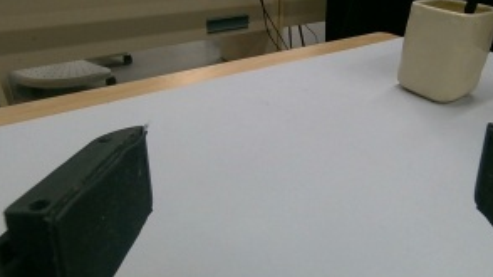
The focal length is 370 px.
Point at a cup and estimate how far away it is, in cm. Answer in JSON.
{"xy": [448, 36], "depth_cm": 39.9}
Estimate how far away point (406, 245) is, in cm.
24.3
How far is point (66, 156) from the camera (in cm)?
31.8
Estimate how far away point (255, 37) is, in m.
1.867
